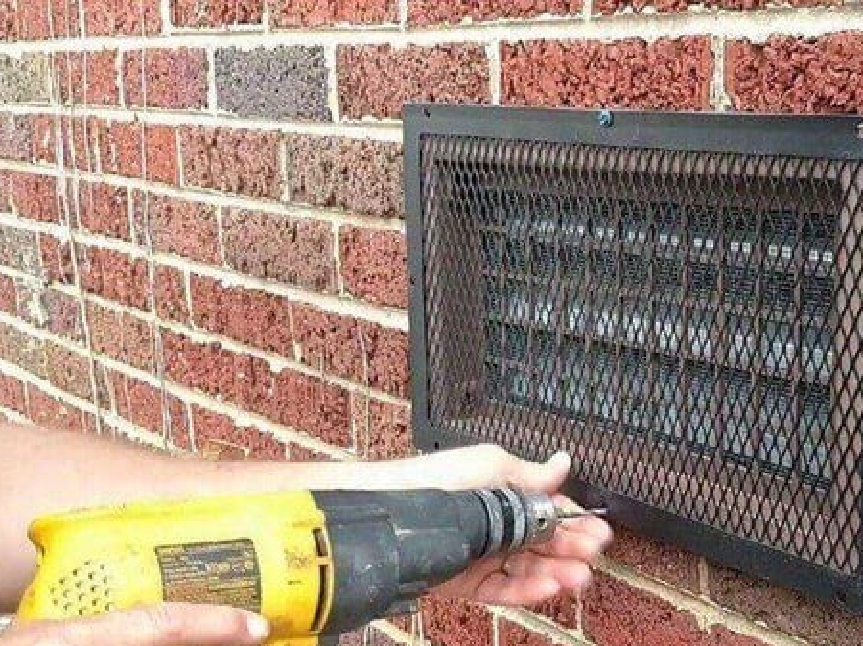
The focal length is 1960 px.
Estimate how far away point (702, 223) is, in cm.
102.5
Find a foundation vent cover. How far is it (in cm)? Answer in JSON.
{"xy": [674, 321], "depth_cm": 105.1}
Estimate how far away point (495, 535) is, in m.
1.032
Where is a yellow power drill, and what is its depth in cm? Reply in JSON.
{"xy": [282, 556], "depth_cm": 96.1}
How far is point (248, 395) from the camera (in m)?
1.470
